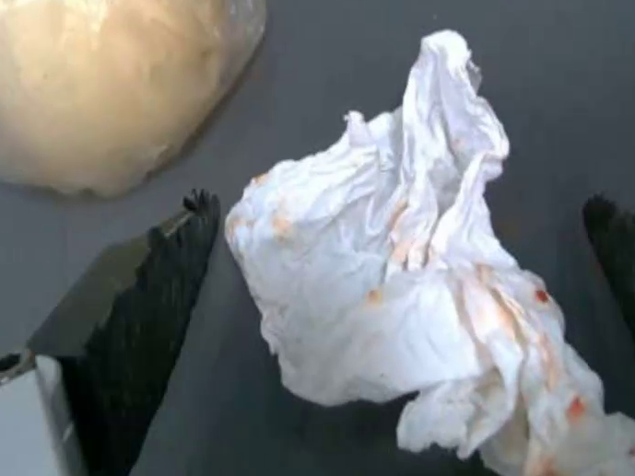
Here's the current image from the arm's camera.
Question: Find the depth of the spot at pixel (26, 375). Report lengths in meters.
Answer: 0.074 m

Question: What distance is the spot at pixel (107, 373) from the camera at, in meters?
Answer: 0.084 m

Question: Distance from the spot at pixel (340, 313) to the spot at pixel (123, 100), in meters?
Answer: 0.086 m

